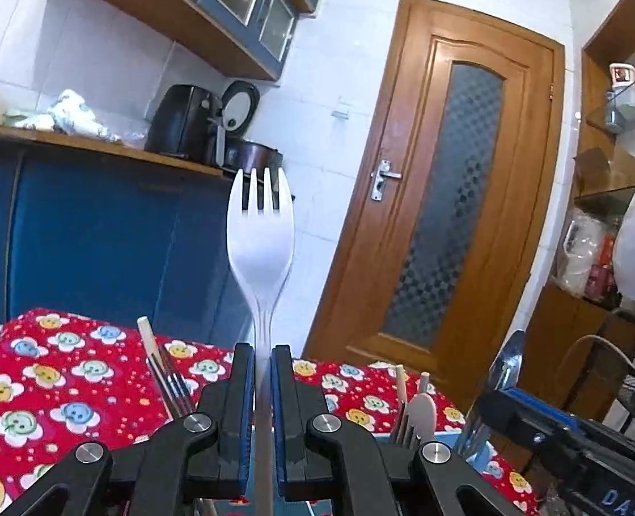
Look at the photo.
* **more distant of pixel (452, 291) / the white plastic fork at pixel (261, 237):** pixel (452, 291)
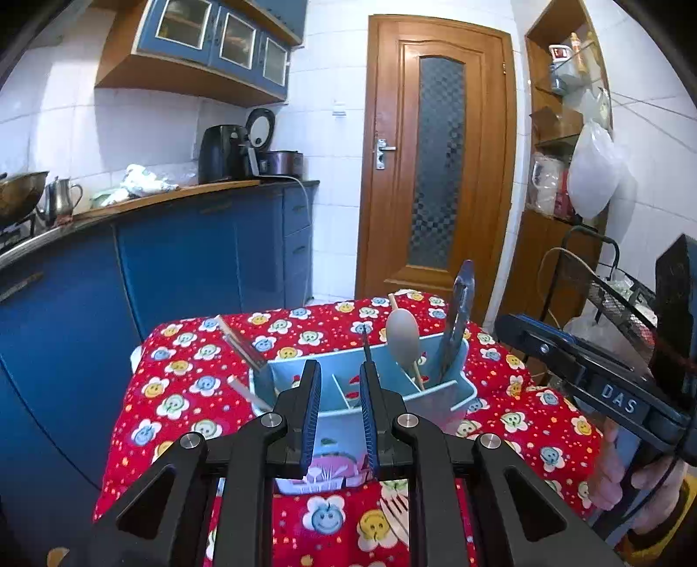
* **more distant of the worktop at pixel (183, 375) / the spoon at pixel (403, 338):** worktop
